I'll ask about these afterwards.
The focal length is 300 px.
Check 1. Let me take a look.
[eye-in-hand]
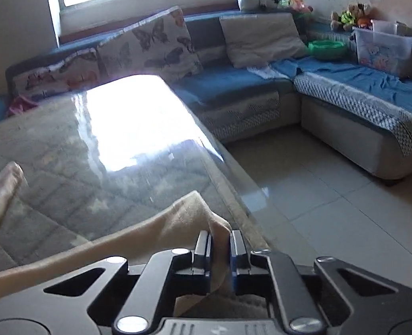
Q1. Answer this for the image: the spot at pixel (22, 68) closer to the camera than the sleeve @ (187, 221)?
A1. no

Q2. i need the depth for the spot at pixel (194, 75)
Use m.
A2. about 1.83 m

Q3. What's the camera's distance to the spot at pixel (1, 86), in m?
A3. about 1.69 m

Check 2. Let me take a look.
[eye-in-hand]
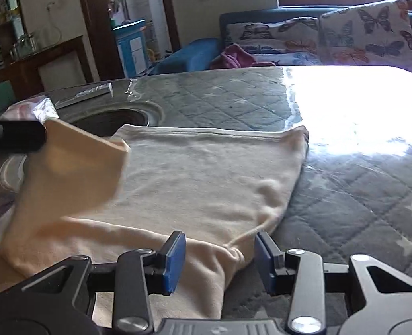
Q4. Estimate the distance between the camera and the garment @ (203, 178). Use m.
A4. about 0.30 m

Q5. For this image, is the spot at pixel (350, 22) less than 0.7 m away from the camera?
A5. no

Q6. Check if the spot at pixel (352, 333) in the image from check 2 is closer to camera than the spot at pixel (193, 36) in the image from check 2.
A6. yes

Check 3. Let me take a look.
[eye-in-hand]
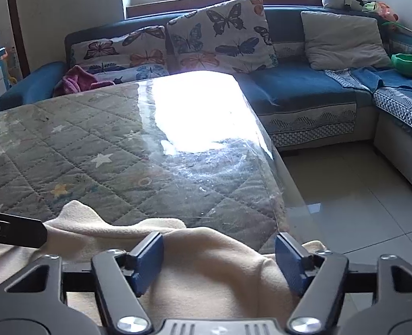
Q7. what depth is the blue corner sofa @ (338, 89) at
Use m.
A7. about 1.31 m

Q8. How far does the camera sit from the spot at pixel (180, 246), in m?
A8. about 0.16 m

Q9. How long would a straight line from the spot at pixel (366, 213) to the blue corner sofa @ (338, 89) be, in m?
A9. about 0.62 m

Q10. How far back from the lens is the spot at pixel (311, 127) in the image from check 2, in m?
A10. about 0.37 m

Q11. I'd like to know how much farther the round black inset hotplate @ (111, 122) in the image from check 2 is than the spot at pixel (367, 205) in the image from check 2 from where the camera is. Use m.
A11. about 0.29 m

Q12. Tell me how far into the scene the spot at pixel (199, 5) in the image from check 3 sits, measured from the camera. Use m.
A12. about 1.98 m

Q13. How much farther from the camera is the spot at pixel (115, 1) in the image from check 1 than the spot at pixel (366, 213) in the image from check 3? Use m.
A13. 1.18 m

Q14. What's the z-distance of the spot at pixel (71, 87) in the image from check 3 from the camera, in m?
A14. about 1.34 m

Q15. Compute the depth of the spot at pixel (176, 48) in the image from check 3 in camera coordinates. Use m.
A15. about 1.64 m

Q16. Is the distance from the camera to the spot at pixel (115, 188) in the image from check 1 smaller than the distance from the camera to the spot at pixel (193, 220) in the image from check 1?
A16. no

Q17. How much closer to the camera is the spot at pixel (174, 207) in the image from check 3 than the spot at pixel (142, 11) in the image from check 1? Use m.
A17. 2.15 m

